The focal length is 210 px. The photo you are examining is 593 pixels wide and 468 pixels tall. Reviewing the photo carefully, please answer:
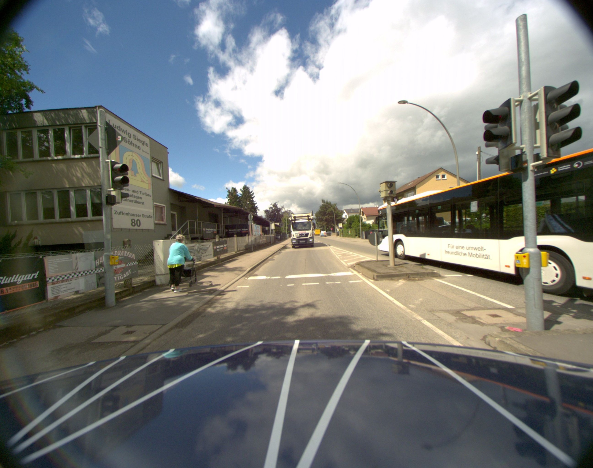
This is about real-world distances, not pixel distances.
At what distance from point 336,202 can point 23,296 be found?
2822 inches

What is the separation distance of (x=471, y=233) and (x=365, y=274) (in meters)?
3.28

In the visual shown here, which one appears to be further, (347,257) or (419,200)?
(347,257)

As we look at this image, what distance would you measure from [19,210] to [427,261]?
2008 cm

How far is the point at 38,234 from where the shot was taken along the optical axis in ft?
35.3

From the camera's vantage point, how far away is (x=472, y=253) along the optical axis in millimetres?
6126

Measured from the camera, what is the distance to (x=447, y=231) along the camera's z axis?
9371 mm

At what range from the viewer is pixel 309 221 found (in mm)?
22121

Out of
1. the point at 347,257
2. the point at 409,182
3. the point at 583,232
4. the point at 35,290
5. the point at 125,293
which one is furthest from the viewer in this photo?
the point at 409,182

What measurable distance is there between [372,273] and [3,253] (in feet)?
59.8

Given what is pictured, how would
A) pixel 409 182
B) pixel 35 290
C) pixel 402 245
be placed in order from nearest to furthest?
pixel 35 290 < pixel 402 245 < pixel 409 182

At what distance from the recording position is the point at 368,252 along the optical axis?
593 inches

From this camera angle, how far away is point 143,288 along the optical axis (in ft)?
19.7

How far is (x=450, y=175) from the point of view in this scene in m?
39.1

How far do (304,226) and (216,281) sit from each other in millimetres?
16442

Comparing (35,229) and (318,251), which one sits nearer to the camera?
(35,229)

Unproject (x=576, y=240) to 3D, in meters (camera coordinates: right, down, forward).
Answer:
(5.20, 0.08, 3.88)

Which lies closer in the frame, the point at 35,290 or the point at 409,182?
the point at 35,290

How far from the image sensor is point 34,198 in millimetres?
10892

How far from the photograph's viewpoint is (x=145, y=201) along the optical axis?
13.1 meters

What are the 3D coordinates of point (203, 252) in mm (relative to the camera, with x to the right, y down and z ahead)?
(-4318, 754, 9590)

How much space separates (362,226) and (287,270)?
3326cm

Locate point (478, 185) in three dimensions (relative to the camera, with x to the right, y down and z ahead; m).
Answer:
(5.13, -1.44, 5.91)
